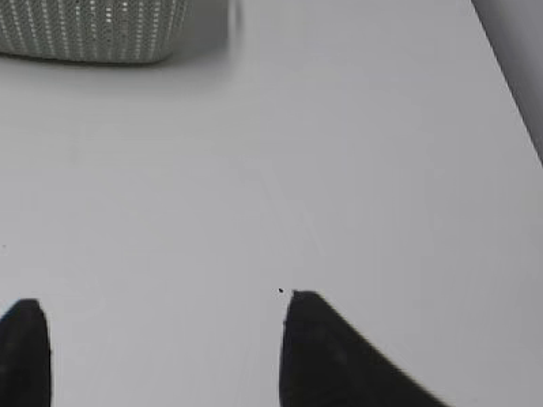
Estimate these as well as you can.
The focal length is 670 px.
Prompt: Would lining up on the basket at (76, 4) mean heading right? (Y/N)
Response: N

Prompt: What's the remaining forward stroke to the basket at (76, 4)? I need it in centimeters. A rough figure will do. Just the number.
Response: 35

